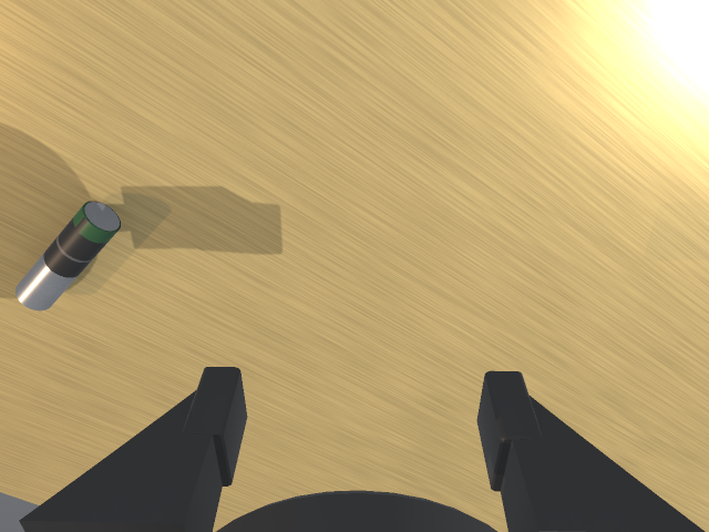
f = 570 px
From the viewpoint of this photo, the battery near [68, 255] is 0.20 metres away.
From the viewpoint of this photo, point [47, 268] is 0.21 metres away.
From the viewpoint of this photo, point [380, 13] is 0.17 metres away.
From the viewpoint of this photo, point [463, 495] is 0.31 metres away.
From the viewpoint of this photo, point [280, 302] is 0.23 metres away.
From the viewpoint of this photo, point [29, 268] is 0.22 metres away.
